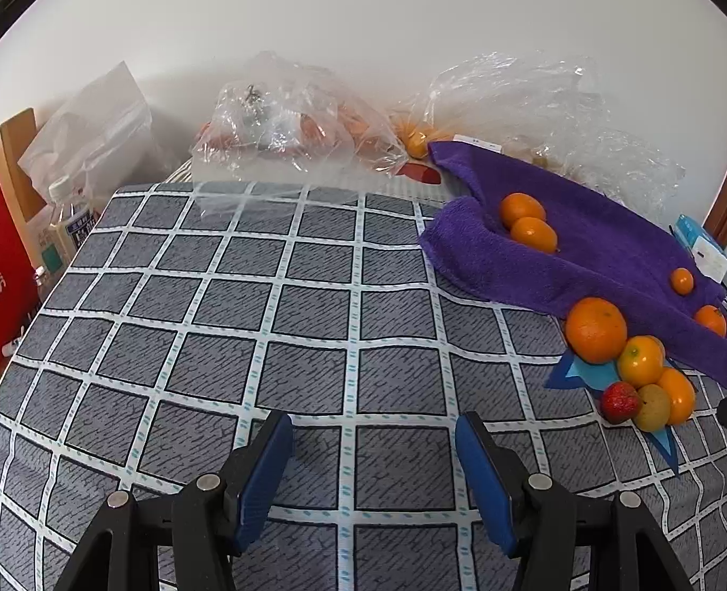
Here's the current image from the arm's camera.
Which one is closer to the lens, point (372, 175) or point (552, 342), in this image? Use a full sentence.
The nearer to the camera, of point (372, 175) and point (552, 342), is point (552, 342).

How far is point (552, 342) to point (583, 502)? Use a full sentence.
The straight-line distance between point (552, 342) and point (583, 502) is 12 centimeters.

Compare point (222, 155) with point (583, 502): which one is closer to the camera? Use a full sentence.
Point (222, 155) and point (583, 502) differ in depth, and the closer of them is point (583, 502).

